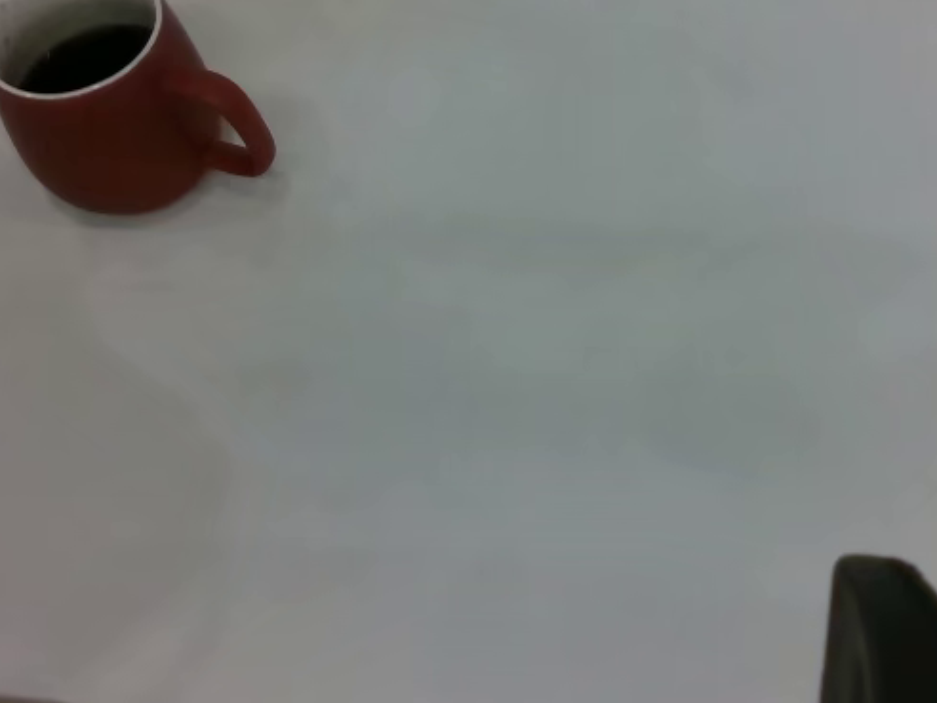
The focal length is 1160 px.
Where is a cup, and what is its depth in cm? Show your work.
Position in the image: (109, 138)
Edges: (31, 173), (189, 38)
Size in pixels = sqrt((189 - 31)**2 + (173 - 38)**2) = 208 px
Real size ~ 9.9 cm
Depth = focal length * real size / size in pixels = 1160 * 9.9 / 208 = 55.2 cm
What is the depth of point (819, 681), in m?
0.456
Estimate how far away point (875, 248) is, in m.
0.554
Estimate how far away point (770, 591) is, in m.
0.473
